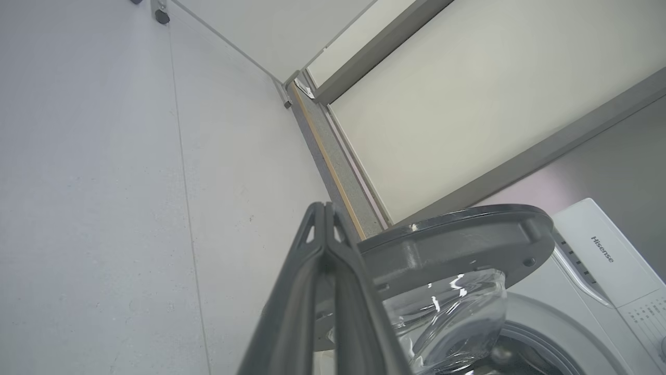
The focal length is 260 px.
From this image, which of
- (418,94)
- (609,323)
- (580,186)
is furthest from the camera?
(418,94)

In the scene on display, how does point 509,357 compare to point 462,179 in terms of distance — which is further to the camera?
point 462,179

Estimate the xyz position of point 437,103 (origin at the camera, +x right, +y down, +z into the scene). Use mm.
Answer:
(685, -510, 1661)

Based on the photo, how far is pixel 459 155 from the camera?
1522 millimetres

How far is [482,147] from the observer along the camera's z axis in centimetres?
145.5

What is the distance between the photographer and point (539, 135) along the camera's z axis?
4.298 ft

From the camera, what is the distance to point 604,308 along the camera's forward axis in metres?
0.456

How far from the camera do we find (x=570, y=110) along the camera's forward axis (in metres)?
1.256

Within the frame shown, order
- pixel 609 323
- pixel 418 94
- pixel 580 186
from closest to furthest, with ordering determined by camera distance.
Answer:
pixel 609 323 < pixel 580 186 < pixel 418 94

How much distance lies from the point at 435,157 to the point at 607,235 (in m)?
1.161

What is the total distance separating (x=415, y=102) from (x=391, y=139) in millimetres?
296

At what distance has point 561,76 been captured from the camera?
4.229 feet

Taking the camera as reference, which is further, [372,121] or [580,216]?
[372,121]

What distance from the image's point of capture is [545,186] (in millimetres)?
1218

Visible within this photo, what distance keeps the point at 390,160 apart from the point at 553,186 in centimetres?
89.2

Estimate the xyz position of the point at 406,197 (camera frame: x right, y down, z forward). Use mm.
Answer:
(480, 106, 1665)

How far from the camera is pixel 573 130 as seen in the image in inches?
46.35

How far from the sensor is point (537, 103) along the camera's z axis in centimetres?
134.2

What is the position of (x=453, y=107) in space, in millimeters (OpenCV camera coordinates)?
(761, -468, 1596)

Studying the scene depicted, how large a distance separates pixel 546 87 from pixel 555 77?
6.0 centimetres

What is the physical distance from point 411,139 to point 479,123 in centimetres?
41.1

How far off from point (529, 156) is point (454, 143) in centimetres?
39.4

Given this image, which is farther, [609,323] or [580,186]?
[580,186]
